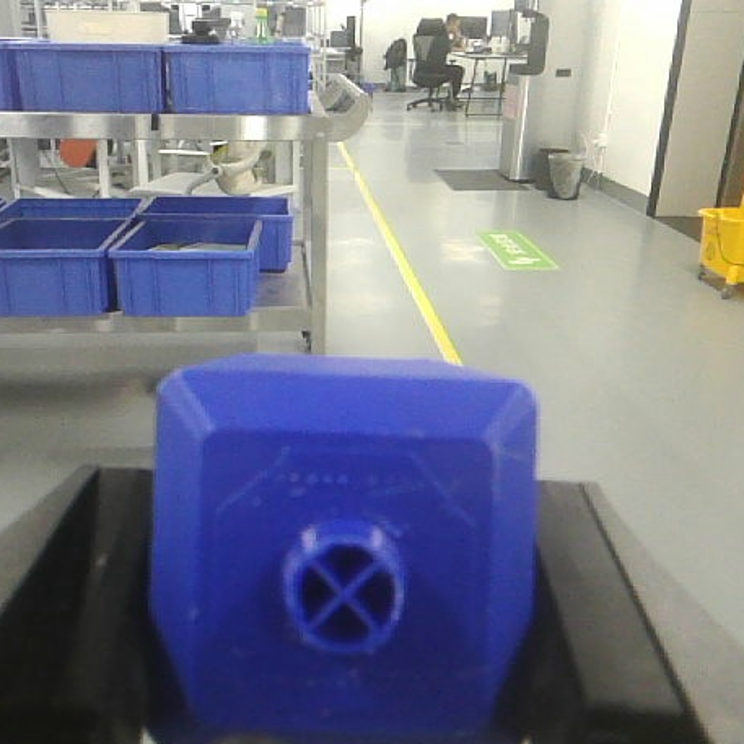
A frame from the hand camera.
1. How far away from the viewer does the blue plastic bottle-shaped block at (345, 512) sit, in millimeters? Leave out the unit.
87
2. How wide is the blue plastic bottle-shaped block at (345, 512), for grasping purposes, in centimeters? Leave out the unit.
4.3
